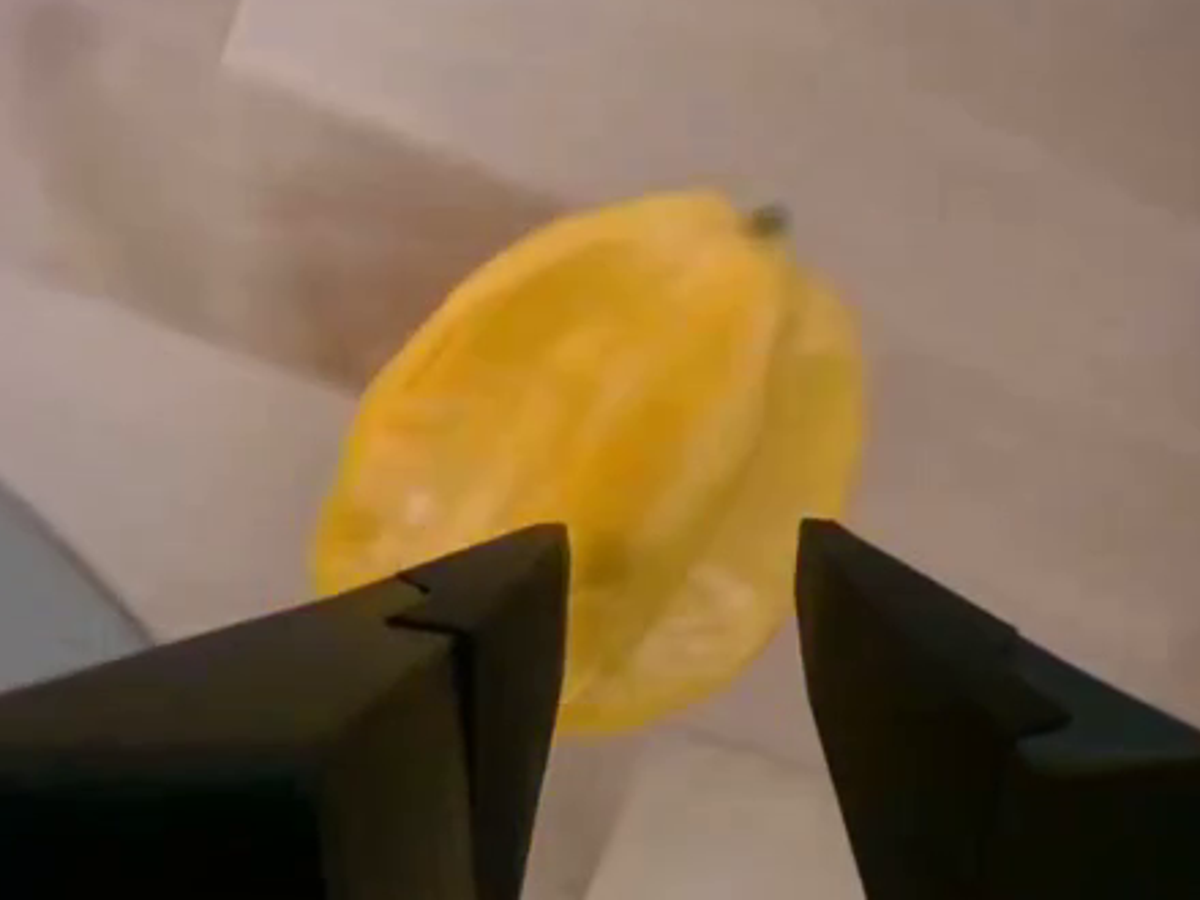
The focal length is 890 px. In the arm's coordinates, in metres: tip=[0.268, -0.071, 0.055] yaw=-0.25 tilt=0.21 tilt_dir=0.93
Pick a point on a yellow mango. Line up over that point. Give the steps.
Yellow mango: at (601, 451)
Going straight down, the gripper lands at: (668, 526)
Error right in the image ≈ -0.009 m
Error up in the image ≈ 0.010 m
Image right, in the arm's axes = (cos(yaw), sin(yaw)) = (cos(-0.25), sin(-0.25)) = (0.969, -0.247)
Image up, in the arm's axes = (-sin(yaw), cos(yaw)) = (0.247, 0.969)
Move = error right × image right + error up × image up = -0.009 × (0.969, -0.247) + 0.010 × (0.247, 0.969) = (-0.006, 0.012) m
Goal = tip + move = (0.268, -0.071) + (-0.006, 0.012) = (0.262, -0.059) m
Distance to move = √((-0.006)² + 0.012²) = 0.013 m
Lined up before moving (within 0.02 m)? 0.013 < 0.02, so yes
